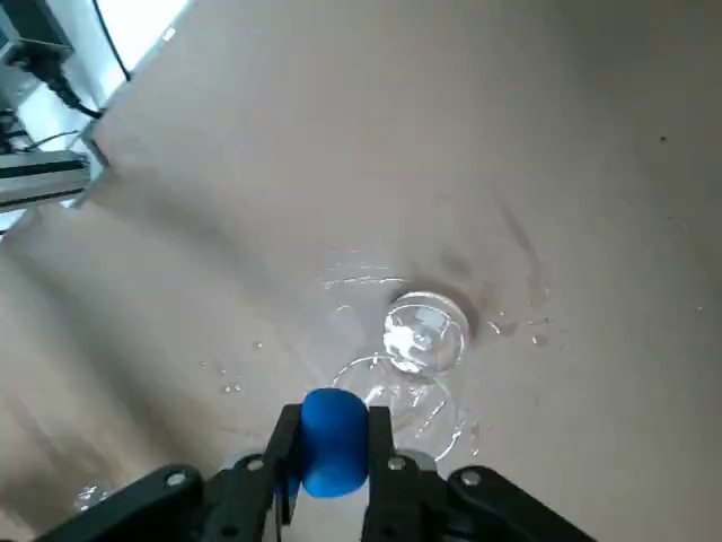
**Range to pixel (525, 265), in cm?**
35.5 centimeters

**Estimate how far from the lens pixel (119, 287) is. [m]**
0.507 meters

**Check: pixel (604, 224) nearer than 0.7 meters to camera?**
Yep

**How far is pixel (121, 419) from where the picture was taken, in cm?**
58.7 centimeters

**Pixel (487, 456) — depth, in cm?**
42.7 centimeters

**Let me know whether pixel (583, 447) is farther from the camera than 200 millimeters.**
Yep

